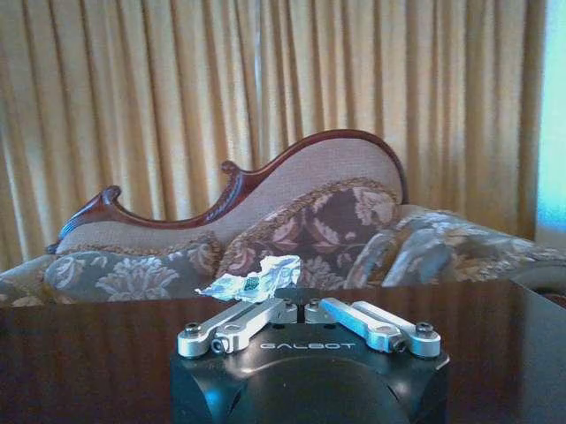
The point at (472,197) has a depth from the camera of 2.1 metres.
The point at (380,88) is at a depth of 2.1 metres.
From where the picture was taken, the point at (82,79) is about 2.0 metres away.
The distance separating the point at (99,143) and the point at (76,58) is roughly 0.5 metres.
In this image, the depth of the point at (189,143) is roughly 2.1 metres.
